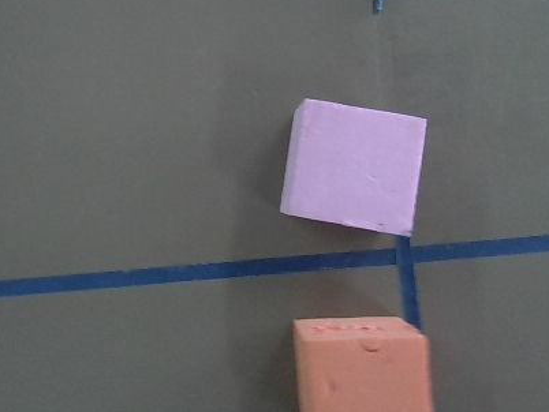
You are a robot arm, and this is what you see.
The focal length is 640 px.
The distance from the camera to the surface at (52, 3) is 36.4 centimeters.
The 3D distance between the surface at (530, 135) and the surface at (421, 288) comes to 11.2 centimeters.
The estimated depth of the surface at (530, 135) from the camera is 38.7 centimeters.
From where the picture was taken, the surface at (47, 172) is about 36.7 centimeters away.
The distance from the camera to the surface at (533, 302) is 38.8 centimeters.
